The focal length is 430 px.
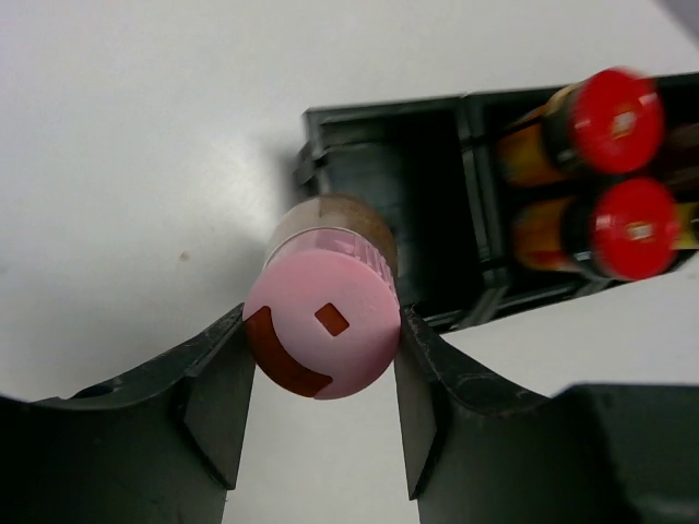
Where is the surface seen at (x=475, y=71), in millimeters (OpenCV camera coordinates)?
(124, -180, 394)

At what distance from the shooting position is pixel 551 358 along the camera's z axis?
16.60 inches

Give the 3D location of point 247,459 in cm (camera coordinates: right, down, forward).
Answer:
(-2.3, 4.8, 10.5)

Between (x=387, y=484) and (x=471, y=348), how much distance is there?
0.465 ft

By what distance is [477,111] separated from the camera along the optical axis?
12.04 inches

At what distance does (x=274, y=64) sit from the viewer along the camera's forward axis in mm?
344

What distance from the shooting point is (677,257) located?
406mm

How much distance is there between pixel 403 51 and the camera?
0.37m

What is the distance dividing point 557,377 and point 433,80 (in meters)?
0.31

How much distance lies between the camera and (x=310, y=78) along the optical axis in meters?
0.35

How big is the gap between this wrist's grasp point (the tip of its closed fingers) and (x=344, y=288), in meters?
0.03

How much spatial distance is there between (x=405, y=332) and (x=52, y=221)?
296 millimetres

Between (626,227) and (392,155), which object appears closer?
(626,227)

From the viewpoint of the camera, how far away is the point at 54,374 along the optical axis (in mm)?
304

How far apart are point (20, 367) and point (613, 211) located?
1.355 feet

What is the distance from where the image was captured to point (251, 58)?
339 mm

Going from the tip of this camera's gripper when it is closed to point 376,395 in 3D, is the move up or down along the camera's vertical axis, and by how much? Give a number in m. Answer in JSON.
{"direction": "down", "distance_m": 0.096}

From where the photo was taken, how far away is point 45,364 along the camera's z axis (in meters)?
0.30

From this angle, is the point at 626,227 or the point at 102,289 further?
the point at 102,289

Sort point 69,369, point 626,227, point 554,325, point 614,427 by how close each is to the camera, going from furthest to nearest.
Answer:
point 554,325 > point 69,369 > point 626,227 > point 614,427

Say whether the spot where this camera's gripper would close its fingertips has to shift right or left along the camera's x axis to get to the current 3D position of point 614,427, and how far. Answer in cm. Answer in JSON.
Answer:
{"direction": "right", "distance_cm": 2.6}

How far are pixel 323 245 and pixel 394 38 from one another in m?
0.32

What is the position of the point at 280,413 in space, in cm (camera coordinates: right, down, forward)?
(-5.0, 12.0, 34.9)

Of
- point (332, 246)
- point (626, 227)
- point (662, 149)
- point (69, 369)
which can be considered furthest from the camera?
point (662, 149)

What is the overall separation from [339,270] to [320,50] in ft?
0.97

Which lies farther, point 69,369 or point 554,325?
point 554,325

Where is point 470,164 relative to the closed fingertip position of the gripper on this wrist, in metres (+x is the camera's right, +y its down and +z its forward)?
(0.097, -0.090, 0.156)
